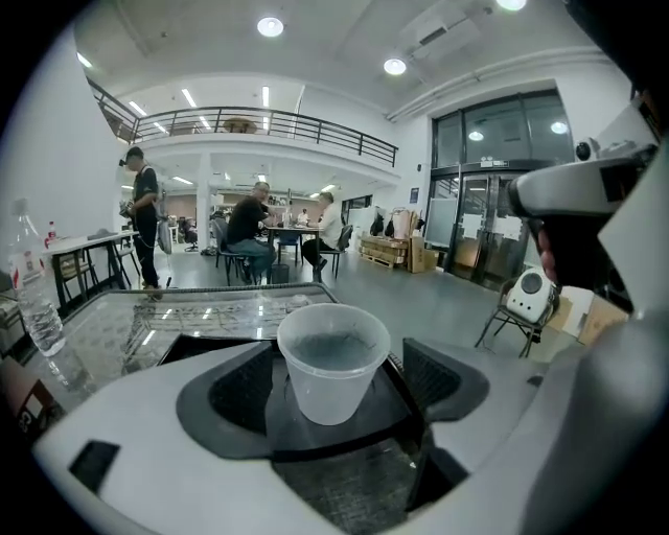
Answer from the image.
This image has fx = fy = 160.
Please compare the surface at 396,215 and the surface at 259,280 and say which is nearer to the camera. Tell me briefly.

Looks like the surface at 259,280.

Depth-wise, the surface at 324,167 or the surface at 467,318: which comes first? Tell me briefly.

The surface at 467,318, I think.

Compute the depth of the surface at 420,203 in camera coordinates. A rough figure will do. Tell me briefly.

The surface at 420,203 sits about 12ft away.

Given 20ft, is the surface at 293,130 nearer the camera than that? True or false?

true

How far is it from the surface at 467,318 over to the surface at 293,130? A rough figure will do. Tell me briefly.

Looks like 17ft.

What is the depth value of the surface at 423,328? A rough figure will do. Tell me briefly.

It's about 5ft away.

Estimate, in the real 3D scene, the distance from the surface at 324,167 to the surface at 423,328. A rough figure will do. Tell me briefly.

roughly 14ft

